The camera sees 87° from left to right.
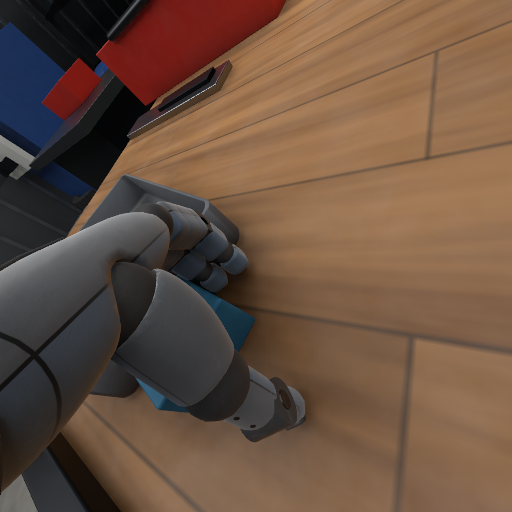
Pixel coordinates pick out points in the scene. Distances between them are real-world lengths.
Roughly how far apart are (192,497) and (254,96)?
0.368 metres

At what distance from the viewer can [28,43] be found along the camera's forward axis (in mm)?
2693

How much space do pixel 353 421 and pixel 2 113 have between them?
12.281 ft

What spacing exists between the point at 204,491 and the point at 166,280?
12.2cm

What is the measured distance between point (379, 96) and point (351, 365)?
19.0 cm

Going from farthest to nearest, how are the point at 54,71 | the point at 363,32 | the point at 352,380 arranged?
the point at 54,71
the point at 363,32
the point at 352,380

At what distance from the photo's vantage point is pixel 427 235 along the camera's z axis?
0.424 feet

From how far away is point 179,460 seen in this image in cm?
14.6

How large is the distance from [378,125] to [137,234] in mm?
177

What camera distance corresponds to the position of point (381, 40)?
230 millimetres

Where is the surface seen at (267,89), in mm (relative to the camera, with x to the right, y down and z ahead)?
(13, -195, 312)

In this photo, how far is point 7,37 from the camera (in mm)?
2571

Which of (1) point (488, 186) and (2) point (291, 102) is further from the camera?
(2) point (291, 102)

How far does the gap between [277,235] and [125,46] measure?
1.993 feet

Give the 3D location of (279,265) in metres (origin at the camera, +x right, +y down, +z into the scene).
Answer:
(0.015, 0.006, 0.173)

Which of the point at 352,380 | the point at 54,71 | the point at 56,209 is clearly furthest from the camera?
the point at 56,209

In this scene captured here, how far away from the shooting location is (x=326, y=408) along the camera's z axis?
0.118m

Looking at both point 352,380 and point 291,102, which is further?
point 291,102

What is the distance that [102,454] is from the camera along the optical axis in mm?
180

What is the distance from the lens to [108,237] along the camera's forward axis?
0.075 metres

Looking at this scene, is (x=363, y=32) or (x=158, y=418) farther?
(x=363, y=32)

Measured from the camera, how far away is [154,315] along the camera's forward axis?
67 millimetres

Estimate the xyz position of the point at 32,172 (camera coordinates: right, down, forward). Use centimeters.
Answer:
(-285.7, -106.8, 341.2)
